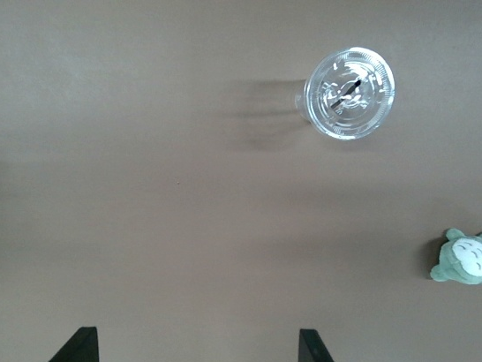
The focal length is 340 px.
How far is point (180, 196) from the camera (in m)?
0.548
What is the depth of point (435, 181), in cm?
55.6
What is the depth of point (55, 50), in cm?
48.3
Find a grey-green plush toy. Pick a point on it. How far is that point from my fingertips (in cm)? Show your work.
Where the fingertips would meet: at (202, 337), depth ≈ 16.4 cm
Grey-green plush toy: at (468, 260), depth ≈ 52.5 cm
Forward = object depth − fingertip depth = 52.5 − 16.4 = 36.1 cm
Right of the fingertips ≈ 38.9 cm
Down from the fingertips ≈ 1.4 cm
Straight-line distance = √(forward² + right² + down²) = √(36.1² + 38.9² + 1.4²) = 53.1 cm
